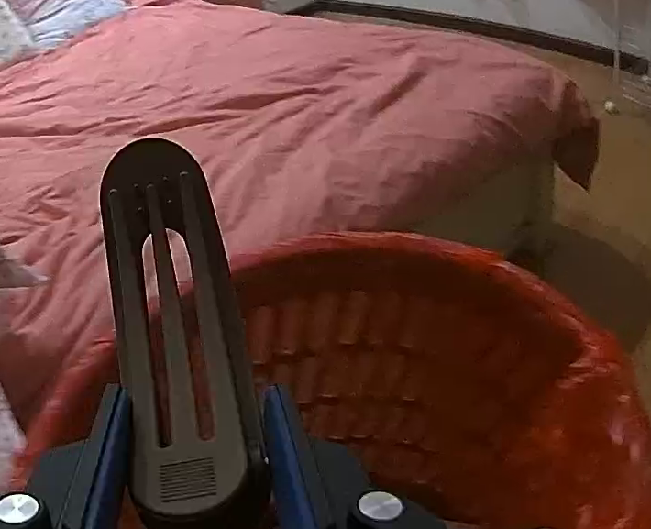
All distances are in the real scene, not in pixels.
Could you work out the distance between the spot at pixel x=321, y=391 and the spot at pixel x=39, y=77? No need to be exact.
1.68 m
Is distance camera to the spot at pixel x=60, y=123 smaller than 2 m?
yes
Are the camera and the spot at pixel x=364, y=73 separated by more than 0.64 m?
yes
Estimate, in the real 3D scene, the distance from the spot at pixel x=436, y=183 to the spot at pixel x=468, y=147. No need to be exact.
0.10 m
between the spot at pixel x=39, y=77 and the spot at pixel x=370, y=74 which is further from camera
the spot at pixel x=39, y=77
